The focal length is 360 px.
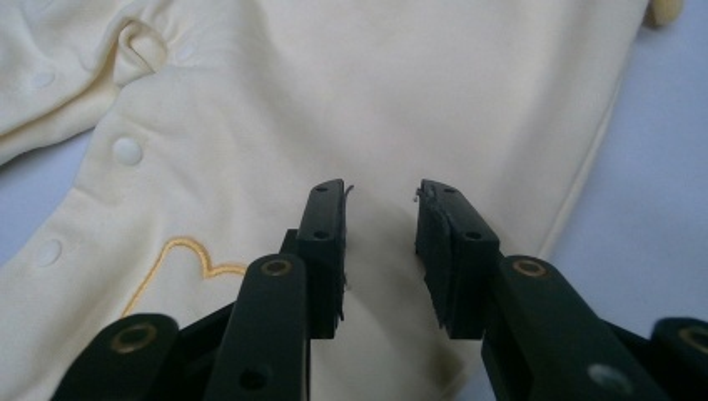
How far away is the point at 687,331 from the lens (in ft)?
0.192

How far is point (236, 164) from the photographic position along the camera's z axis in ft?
0.523

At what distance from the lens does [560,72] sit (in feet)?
0.477

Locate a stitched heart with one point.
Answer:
[179, 258]

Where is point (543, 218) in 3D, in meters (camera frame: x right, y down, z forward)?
(0.064, 0.006, 0.121)

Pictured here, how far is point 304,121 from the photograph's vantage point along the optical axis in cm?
16.4

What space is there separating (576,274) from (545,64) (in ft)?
0.278

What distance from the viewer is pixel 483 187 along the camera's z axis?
0.429ft

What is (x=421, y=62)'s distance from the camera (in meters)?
0.163

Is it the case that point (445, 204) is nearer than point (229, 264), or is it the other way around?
point (445, 204)

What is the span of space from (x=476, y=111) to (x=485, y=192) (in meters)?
0.038

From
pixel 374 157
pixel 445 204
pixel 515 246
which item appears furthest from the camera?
pixel 374 157

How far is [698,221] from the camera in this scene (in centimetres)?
13.8

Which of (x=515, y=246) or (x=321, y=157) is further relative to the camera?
(x=321, y=157)

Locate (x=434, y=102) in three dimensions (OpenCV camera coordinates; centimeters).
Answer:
(3.5, -4.1, 15.4)

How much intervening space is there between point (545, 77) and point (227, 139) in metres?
0.137

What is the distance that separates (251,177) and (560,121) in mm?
124

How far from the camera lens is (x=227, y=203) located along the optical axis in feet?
0.495
